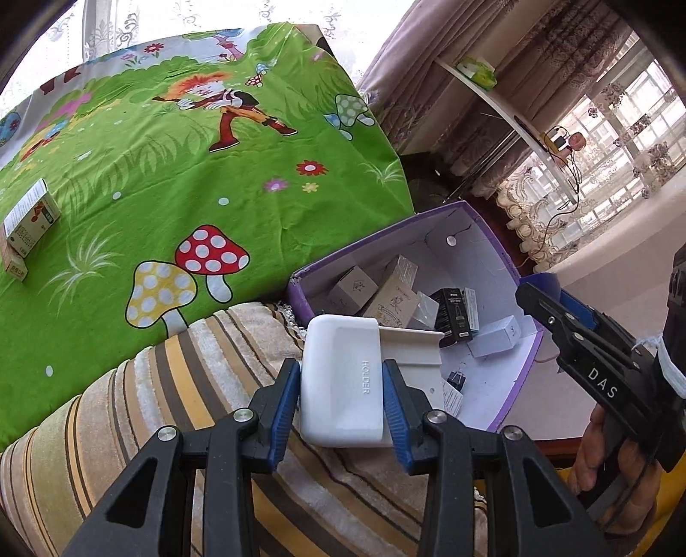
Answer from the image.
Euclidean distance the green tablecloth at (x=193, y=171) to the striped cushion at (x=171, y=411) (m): 0.230
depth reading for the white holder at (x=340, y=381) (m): 0.108
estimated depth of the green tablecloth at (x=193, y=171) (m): 0.220
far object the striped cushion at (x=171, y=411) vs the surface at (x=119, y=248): surface at (x=119, y=248)
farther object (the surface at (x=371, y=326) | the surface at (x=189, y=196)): surface at (x=189, y=196)
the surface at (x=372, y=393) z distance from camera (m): 0.110
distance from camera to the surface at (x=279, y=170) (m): 0.257
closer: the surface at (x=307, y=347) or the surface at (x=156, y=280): surface at (x=307, y=347)
